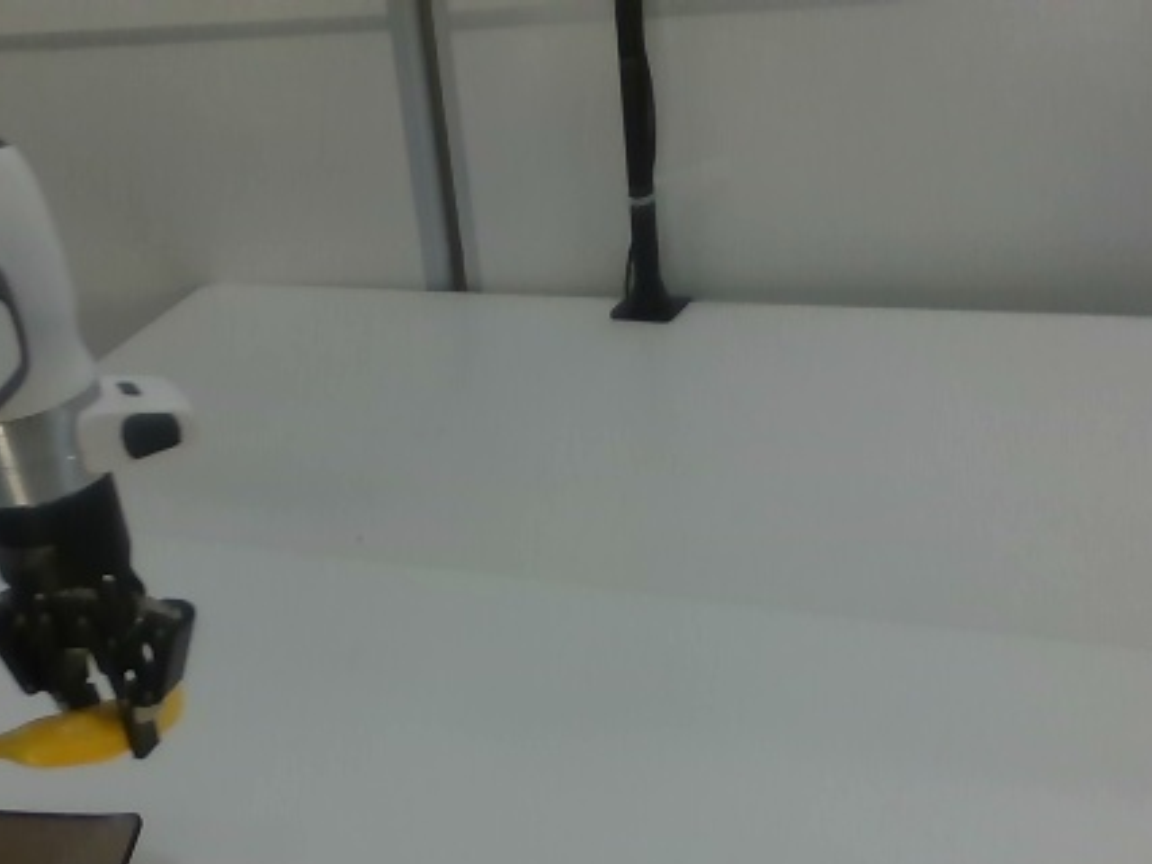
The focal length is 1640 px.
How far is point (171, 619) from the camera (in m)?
0.898
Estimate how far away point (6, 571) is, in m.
0.882
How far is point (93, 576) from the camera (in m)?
0.884
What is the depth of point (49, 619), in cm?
91.5
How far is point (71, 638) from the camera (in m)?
0.928
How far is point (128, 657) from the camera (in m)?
0.931
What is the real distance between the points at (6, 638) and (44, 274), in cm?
23.2
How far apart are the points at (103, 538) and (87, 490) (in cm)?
2.7
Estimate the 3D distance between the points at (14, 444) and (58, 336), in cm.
5.9
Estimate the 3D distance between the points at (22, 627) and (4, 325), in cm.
23.6
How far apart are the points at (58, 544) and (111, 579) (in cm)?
4.0
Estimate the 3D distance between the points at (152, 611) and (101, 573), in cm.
3.6
